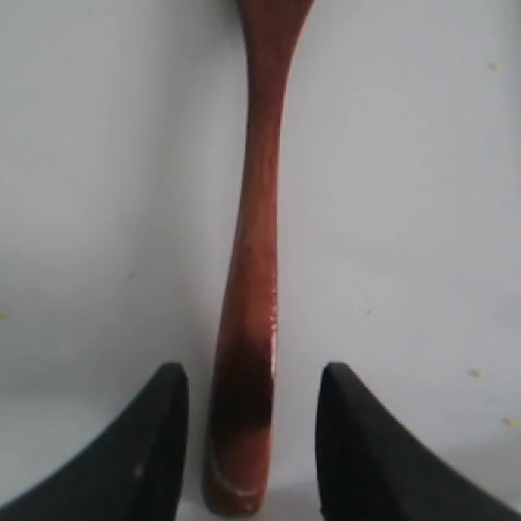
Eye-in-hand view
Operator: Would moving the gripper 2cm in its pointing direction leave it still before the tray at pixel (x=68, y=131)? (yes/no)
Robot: yes
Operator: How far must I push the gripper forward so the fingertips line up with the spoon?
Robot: approximately 0.9cm
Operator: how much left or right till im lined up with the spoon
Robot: left by 0.3cm
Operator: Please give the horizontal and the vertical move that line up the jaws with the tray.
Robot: left by 4.5cm / up by 5.1cm
